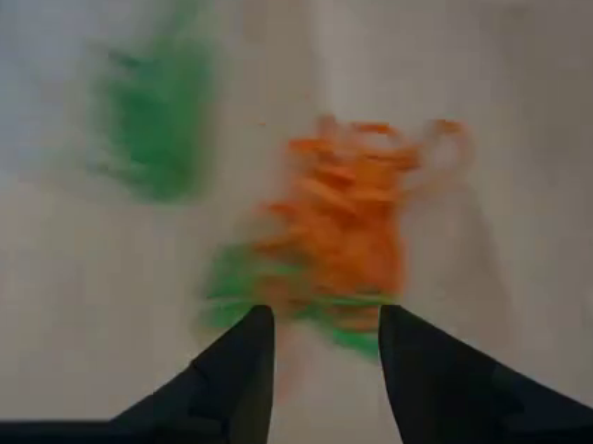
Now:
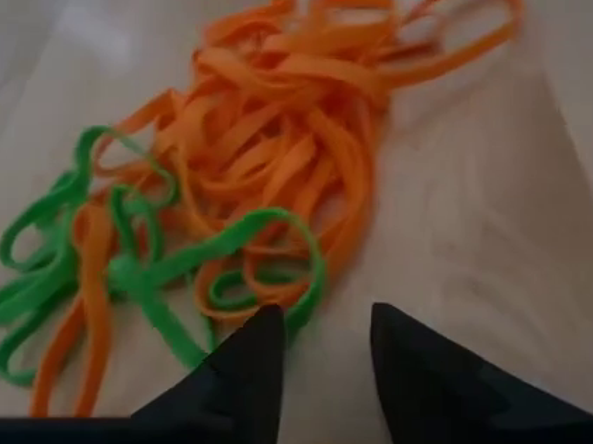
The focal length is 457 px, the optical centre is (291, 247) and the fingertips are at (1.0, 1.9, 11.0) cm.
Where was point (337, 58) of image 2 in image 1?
[379, 188]
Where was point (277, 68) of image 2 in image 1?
[348, 192]
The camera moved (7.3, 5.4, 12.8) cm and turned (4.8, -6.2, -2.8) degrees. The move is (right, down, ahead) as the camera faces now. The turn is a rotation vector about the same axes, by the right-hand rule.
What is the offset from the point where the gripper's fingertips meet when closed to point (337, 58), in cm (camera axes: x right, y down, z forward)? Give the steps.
Match in image 1: (379, 188)
Lens distortion: small
With the camera's turn undone = (379, 188) rotated by (-4.8, 6.2, 2.8) degrees = (433, 231)
Shift in y = 231 − 58 = 173 px
Pixels from centre = 231 − 247 = -16 px
Depth = (focal length × move down − pixels from centre × move ahead) / shift = (457 × 5.4 − (-16) × 12.8) / 173 = (2467.8 − (-204.8)) / 173 = 2672.6 / 173 = 15.4 cm
Right of the camera = (x − centre x) × depth / focal length = (337 − 291) × 15.4 / 457 = 1.6 cm
Down from the camera = (y − centre y) × depth / focal length = (58 − 247) × 15.4 / 457 = -6.4 cm
Offset = (right, down, depth) − fingertips = (1.6, -6.4, 15.4) − (1.0, 1.9, 11.0) = (0.6, -8.3, 4.4) cm
Between the fingers? no
